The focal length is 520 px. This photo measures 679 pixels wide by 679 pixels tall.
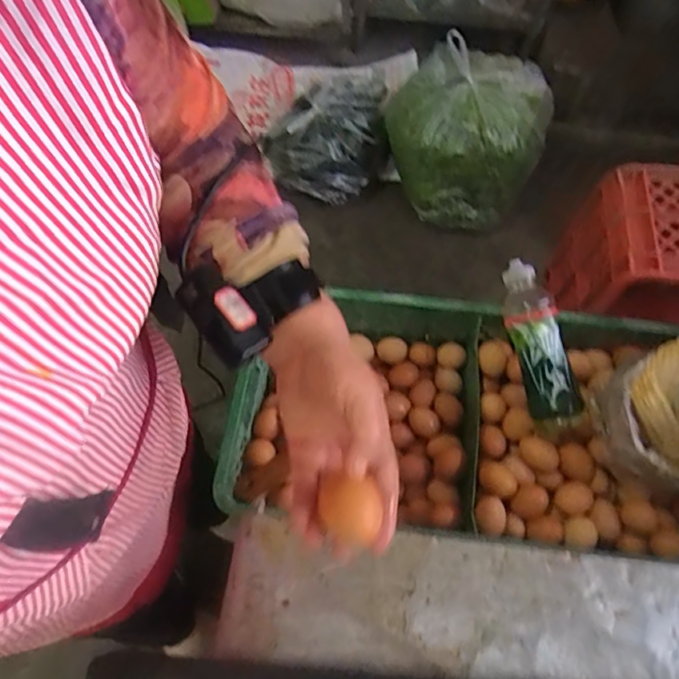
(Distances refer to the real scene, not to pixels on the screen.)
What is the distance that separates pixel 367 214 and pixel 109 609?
3.979 feet

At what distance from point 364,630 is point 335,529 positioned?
0.426 feet

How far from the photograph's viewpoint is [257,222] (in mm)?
361

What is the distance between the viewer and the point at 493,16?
5.015 feet

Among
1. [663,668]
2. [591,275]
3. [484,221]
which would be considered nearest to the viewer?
[663,668]

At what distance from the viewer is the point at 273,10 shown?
1498 millimetres

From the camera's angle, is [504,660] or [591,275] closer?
[504,660]

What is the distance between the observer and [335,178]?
4.665 feet

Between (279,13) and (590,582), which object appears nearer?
(590,582)

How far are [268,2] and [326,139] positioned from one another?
471 mm

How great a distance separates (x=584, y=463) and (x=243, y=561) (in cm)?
48.0

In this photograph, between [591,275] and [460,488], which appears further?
[591,275]

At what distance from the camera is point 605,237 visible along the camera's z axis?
0.760 m

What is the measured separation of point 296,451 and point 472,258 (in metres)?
1.144

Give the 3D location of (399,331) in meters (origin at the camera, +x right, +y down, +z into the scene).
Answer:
(0.096, -0.012, 0.832)

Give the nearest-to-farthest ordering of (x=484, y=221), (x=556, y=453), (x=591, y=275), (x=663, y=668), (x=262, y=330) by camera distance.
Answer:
(x=262, y=330)
(x=663, y=668)
(x=556, y=453)
(x=591, y=275)
(x=484, y=221)

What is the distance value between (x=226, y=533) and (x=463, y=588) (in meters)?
0.787

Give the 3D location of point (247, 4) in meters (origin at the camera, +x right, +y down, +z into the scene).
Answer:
(-0.266, -0.962, 1.497)

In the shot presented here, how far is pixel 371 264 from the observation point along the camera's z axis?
1.542 meters

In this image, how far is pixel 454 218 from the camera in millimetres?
1446

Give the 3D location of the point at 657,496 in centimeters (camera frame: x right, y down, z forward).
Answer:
(43.1, 21.3, 70.6)

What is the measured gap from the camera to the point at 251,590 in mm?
426

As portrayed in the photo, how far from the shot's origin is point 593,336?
80.2cm
